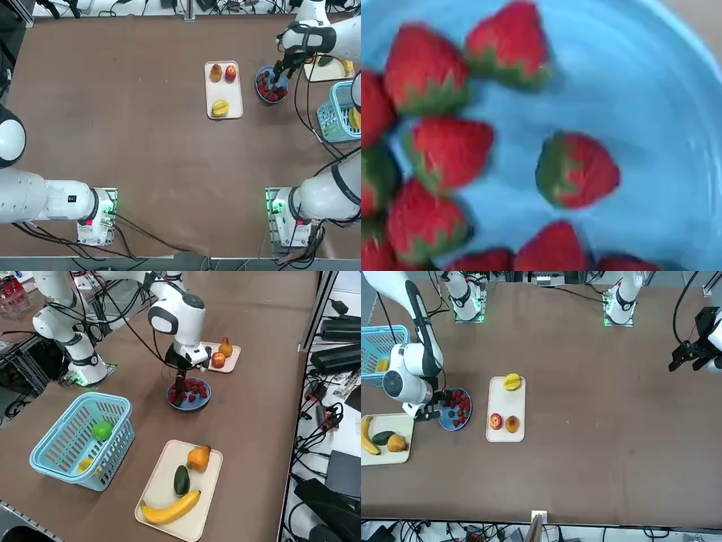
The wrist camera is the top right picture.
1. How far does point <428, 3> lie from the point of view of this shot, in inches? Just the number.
8.1
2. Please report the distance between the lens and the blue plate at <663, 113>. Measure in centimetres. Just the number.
20.9
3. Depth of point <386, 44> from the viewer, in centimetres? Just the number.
21.3
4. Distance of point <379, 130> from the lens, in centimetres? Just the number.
20.7
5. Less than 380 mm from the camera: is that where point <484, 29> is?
Yes
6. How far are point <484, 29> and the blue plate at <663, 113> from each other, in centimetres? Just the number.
7.8
